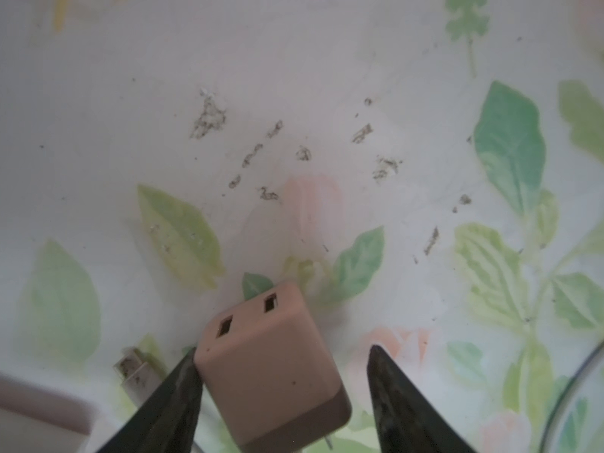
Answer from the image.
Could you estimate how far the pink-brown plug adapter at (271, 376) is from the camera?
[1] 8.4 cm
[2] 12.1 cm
[1]
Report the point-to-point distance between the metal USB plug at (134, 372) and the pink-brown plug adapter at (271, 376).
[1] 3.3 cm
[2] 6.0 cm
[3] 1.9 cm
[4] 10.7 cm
[2]
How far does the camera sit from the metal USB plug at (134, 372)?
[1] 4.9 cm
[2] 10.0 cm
[2]
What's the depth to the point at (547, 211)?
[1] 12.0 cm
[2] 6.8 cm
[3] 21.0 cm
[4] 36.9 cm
[1]
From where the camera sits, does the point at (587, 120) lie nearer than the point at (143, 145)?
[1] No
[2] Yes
[1]
